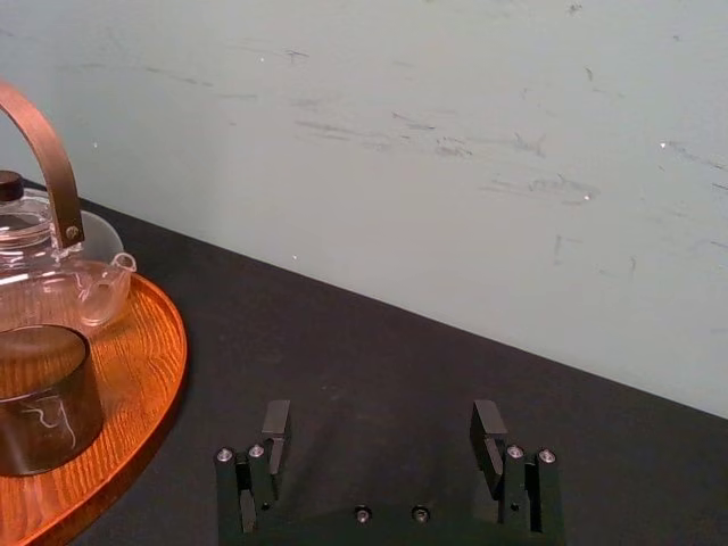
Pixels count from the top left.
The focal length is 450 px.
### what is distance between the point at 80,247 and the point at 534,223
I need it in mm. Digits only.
362

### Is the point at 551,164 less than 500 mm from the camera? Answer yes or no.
yes

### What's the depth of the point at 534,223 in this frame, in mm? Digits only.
391

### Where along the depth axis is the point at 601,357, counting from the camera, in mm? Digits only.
414

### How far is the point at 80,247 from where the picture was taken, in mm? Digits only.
323

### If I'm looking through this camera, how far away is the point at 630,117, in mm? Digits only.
334

